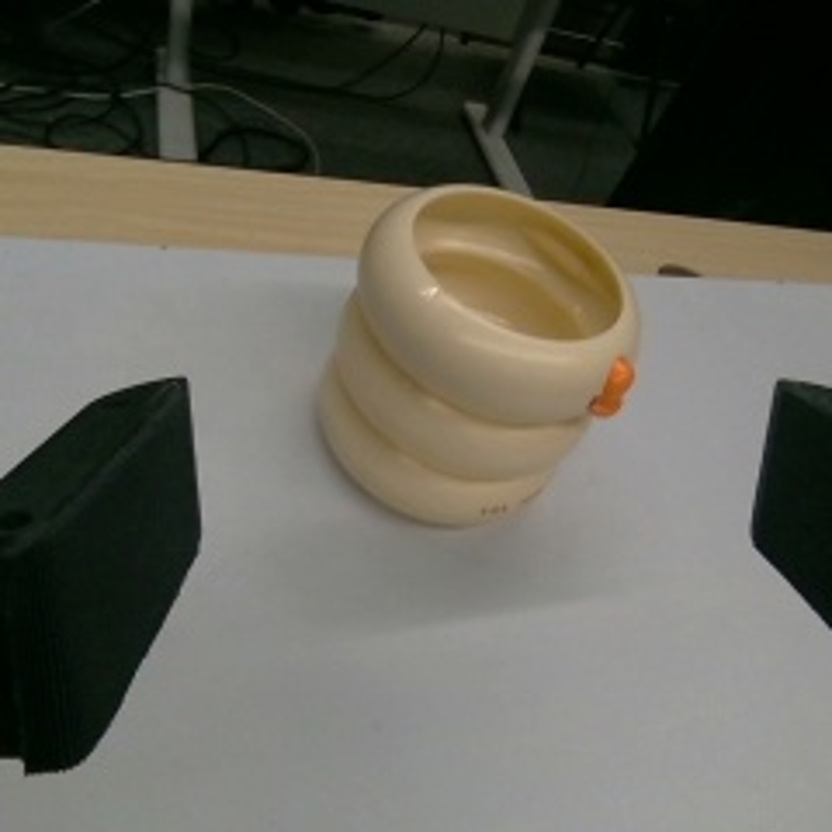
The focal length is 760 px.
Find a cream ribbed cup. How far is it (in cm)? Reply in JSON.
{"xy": [487, 327], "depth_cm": 22.9}
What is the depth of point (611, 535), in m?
0.321
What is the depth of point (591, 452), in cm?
34.8
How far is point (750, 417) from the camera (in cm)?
40.4
